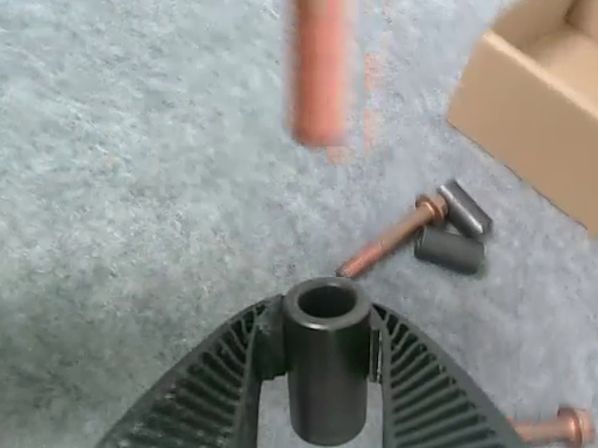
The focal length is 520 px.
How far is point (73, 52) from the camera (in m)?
0.316
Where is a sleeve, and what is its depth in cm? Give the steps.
Location: (325, 389)
Endpoints: (327, 278), (327, 446)
Span in the image = 446 - 278 = 168 px
Actual span ~ 4.2 cm
Distance = focal length * actual span / span in the image = 520 * 4.2 / 168 = 13.0 cm
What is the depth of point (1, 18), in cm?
31.9
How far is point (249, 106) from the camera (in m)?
0.322
